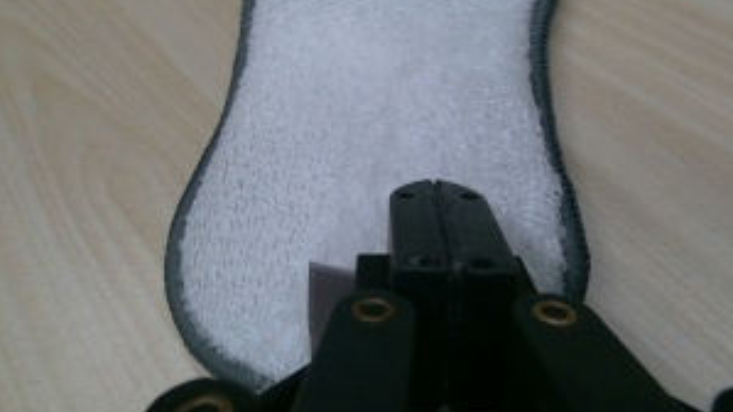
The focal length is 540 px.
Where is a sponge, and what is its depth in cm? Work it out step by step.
Position in the image: (388, 94)
Edges: (210, 145), (552, 121)
Size in the image = sqrt((552 - 210)**2 + (145 - 121)**2) = 343 px
Physical size ~ 9.5 cm
Depth = focal length * physical size / size in the image = 540 * 9.5 / 343 = 15.0 cm
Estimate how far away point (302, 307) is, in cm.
10.8
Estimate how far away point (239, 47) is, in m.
0.169
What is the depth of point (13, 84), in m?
0.178
